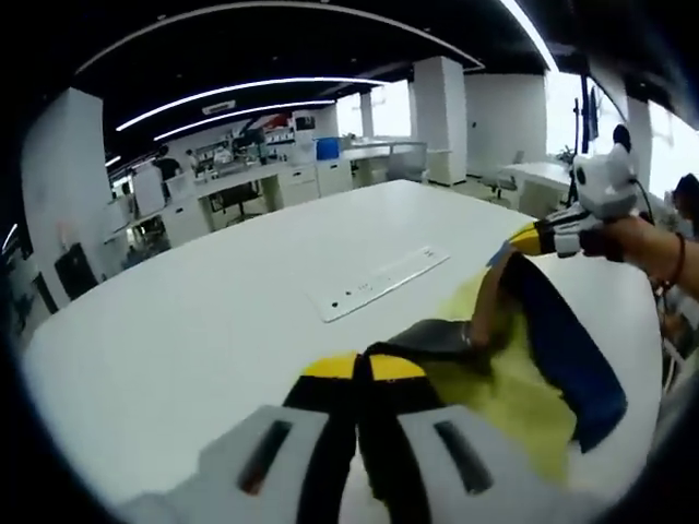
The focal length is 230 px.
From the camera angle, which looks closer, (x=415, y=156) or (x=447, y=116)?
(x=415, y=156)

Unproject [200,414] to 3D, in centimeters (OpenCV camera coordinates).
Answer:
(-19.5, 19.3, 18.1)

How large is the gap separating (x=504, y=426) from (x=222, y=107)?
654.1 cm

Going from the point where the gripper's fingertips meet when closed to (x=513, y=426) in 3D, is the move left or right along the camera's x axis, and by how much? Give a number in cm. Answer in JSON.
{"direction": "right", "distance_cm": 15.9}

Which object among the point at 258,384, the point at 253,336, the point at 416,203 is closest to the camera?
the point at 258,384

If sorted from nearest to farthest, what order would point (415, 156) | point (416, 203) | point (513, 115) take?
point (416, 203) < point (415, 156) < point (513, 115)

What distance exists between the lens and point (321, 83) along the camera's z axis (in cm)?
473.0

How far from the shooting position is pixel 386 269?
1.425ft

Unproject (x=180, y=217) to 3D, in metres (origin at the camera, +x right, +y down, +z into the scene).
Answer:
(-1.547, -0.342, 1.534)

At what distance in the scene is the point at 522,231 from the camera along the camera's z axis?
23.4cm

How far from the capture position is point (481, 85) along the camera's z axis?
132.60 inches

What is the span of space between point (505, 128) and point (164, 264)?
5.321 meters

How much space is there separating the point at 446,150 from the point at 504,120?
1.819 m

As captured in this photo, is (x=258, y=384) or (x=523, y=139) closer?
(x=258, y=384)

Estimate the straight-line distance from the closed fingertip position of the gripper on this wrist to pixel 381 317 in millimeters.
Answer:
210

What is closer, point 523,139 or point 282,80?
point 523,139

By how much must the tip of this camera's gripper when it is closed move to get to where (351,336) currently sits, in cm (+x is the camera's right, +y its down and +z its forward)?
(-0.8, 5.7, 17.5)

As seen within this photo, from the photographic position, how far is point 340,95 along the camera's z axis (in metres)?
5.695

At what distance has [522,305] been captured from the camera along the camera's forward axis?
0.820ft

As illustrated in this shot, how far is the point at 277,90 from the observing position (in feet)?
14.778

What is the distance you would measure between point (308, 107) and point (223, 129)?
2.512 m

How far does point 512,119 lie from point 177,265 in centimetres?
528.9

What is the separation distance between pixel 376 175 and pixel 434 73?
288.5cm

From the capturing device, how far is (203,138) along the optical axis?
14.465ft

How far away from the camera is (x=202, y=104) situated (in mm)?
3608

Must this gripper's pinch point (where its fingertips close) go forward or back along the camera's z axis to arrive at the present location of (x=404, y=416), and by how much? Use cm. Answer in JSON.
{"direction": "back", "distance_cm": 6.5}

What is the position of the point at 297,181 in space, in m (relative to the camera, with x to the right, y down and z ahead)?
(-0.601, -0.737, 2.110)
